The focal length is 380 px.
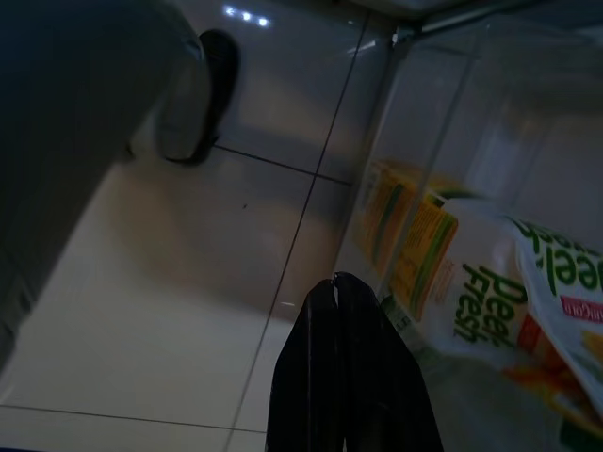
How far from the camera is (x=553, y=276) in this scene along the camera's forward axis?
0.442 ft

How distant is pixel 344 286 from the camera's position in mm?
93

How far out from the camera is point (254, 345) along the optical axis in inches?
28.27

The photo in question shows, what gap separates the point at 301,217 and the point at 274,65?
242 millimetres

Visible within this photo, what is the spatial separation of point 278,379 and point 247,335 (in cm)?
67.0

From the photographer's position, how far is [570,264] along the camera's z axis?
0.464ft

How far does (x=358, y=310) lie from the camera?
0.084m

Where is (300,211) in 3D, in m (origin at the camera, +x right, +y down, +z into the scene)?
(-0.003, -0.015, 0.642)

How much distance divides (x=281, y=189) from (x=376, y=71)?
0.779 ft

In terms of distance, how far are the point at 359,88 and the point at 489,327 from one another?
1.687ft

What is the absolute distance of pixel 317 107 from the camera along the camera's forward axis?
597 mm

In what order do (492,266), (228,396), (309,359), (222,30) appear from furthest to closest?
1. (228,396)
2. (222,30)
3. (492,266)
4. (309,359)

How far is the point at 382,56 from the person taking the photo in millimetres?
584

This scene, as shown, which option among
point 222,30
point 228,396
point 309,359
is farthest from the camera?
point 228,396

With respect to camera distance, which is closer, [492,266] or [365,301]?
[365,301]

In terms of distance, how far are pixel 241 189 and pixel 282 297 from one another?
0.210 m

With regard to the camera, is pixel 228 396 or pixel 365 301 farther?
pixel 228 396

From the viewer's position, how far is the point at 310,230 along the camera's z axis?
65.5cm

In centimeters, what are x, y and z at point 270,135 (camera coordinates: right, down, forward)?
(-4.8, -13.4, 59.9)

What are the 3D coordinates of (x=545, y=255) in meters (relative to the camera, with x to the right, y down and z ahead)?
(0.089, 0.013, 0.139)

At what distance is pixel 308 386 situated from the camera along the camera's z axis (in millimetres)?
69

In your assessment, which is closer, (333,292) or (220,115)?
(333,292)

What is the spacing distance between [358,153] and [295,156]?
0.104 metres
